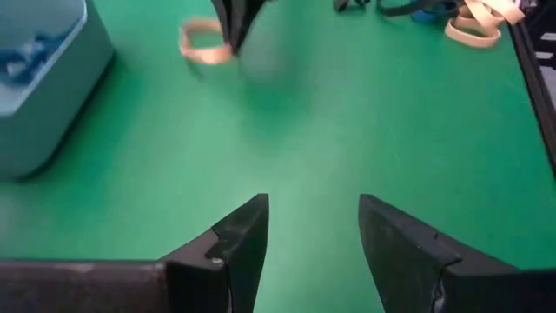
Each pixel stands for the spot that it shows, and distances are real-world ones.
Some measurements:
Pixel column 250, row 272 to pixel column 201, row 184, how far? 23.0 centimetres
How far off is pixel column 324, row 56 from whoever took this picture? 38.7 centimetres
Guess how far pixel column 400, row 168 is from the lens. 29.9 centimetres
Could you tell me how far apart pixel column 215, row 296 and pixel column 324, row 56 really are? 38.0 centimetres
